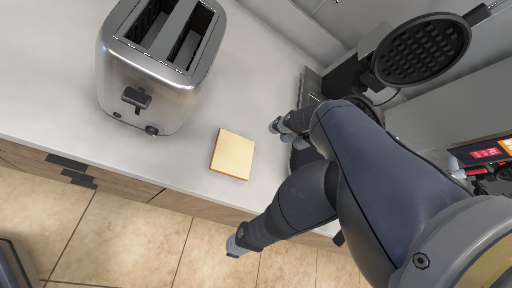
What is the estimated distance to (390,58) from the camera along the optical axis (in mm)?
558

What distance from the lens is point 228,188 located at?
47.6 cm

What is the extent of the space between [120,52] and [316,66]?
713 mm

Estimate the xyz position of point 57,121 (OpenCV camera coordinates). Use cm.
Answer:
(-33.1, -3.7, 35.3)

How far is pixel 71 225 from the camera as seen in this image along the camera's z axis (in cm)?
99.1

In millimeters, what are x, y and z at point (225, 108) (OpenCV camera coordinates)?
(-78, -90, 538)

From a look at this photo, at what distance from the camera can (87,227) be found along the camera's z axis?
3.342ft

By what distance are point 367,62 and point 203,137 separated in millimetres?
530

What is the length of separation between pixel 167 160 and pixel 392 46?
23.57 inches

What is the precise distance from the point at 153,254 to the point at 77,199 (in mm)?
462

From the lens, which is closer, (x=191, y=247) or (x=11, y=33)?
(x=11, y=33)

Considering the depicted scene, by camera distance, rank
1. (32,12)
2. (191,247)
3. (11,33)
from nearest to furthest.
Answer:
(11,33) → (32,12) → (191,247)

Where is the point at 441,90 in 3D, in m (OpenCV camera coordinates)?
(0.710, -0.205, 0.811)

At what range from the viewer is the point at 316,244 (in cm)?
122.9

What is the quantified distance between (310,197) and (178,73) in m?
0.275

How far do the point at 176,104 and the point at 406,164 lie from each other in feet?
1.018

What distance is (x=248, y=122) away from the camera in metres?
0.563

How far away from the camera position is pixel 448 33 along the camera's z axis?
481mm

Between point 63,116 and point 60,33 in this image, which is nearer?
point 63,116

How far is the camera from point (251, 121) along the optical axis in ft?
1.869

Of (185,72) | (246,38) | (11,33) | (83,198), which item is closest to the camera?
(185,72)

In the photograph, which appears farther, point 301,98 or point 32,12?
point 301,98

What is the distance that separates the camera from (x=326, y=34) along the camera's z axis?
0.732 meters
